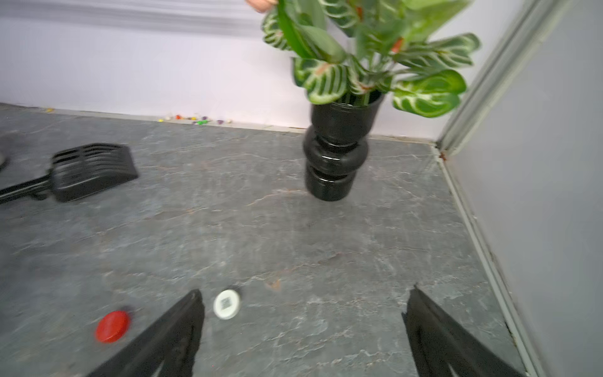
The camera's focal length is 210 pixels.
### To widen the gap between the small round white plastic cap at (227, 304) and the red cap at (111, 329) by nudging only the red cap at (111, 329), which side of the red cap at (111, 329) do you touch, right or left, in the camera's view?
Right.

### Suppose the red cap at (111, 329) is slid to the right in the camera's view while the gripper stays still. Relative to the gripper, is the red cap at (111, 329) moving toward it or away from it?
Toward it.

